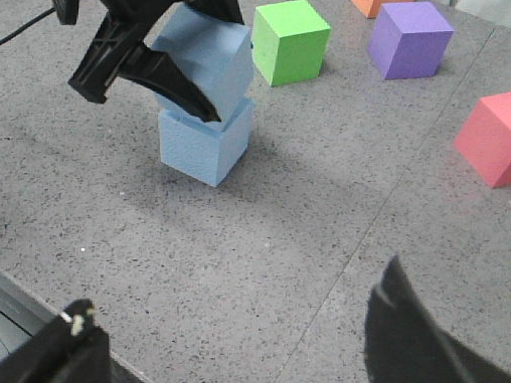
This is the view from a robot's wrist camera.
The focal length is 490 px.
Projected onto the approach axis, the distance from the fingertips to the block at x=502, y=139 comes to 33.8 centimeters.
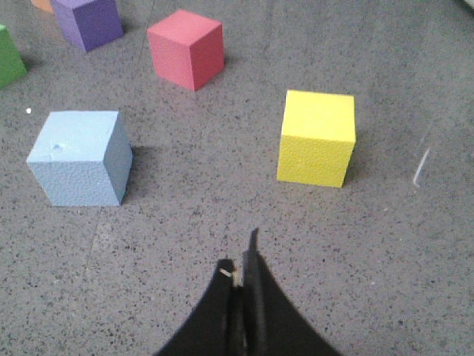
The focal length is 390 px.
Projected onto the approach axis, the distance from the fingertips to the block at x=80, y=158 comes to 19.3 centimeters.
